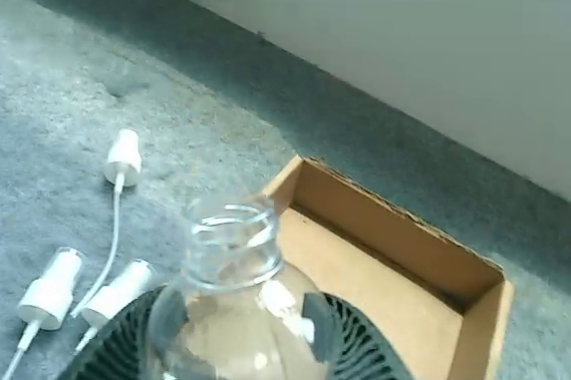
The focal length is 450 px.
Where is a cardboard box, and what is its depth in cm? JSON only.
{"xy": [436, 298], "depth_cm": 30.3}
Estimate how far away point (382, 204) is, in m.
0.298
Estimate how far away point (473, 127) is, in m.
0.417
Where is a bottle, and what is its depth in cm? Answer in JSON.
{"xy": [240, 340], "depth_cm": 10.0}
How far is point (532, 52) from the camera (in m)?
0.359
